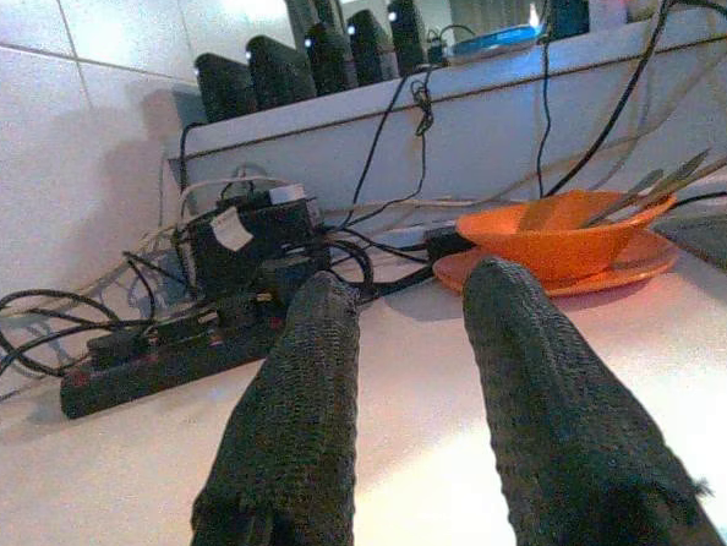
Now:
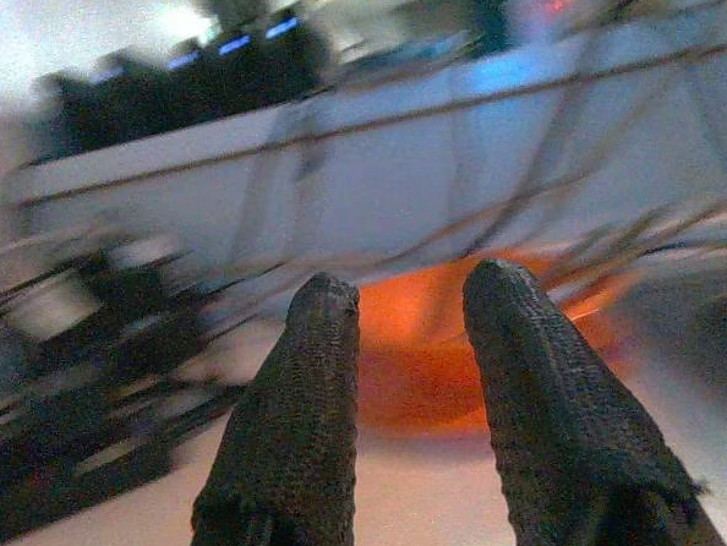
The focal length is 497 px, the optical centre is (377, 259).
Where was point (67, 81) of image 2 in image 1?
[216, 61]
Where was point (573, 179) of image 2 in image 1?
[636, 137]
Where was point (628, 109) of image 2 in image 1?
[685, 79]
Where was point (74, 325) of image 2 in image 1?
[245, 245]
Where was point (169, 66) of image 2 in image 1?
[296, 49]
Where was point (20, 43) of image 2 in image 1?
[175, 31]
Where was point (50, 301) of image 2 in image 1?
[229, 227]
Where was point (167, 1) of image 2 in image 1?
out of view
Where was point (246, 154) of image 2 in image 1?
[365, 119]
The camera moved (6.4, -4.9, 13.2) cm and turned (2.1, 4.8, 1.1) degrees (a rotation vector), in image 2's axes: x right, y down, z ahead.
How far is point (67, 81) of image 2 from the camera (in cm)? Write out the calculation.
In image 1: (216, 61)
Lens distortion: small
Without the rotation = (216, 61) rotated by (-2.1, -4.8, -1.1) degrees = (168, 80)
Shift in x = 168 - 67 = 101 px
Pixels from centre = 168 - 377 = -209 px
Depth = (focal length × move right - pixels from centre × move ahead) / shift = (497 × 6.4 - (-209) × 13.2) / 101 = (3180.8 - (-2758.8)) / 101 = 5939.6 / 101 = 58.8 cm
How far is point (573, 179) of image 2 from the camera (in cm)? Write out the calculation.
In image 1: (636, 137)
Lens distortion: small
Without the rotation = (636, 137) rotated by (-2.1, -4.8, -1.1) degrees = (581, 156)
Shift in y = 156 - 179 = -23 px
Pixels from centre = 156 - 259 = -103 px
Depth = (focal length × move down - pixels from centre × move ahead) / shift = (497 × (-4.9) - (-103) × 13.2) / (-23) = (-2435.3 - (-1359.6)) / (-23) = -1075.7 / (-23) = 46.8 cm
